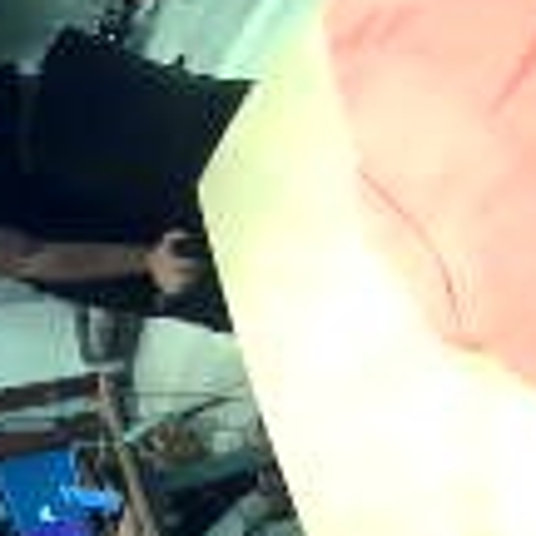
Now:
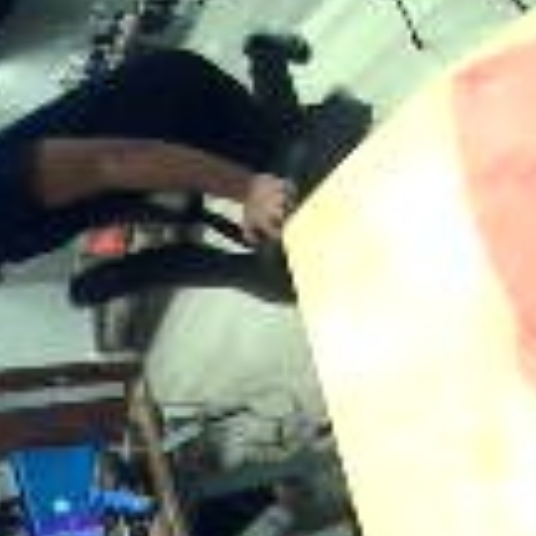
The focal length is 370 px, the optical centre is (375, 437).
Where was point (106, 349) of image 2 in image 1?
[93, 360]
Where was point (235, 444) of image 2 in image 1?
[221, 434]
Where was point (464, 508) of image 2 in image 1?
[380, 446]
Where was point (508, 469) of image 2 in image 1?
[420, 385]
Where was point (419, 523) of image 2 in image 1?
[339, 473]
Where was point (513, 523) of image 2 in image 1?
[436, 455]
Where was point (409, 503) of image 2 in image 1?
[327, 451]
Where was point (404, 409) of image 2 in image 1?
[309, 339]
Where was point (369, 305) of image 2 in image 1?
[269, 234]
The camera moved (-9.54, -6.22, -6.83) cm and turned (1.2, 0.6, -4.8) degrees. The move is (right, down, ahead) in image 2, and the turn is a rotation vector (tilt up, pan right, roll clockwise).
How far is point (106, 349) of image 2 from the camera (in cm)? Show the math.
Same point in image 1: (93, 360)
Lens distortion: too large to triangulate
Estimated depth ≈ 339.1 cm
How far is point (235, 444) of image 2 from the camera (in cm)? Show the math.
Same point in image 1: (221, 434)
Lens distortion: too large to triangulate
Estimated depth ≈ 230.5 cm
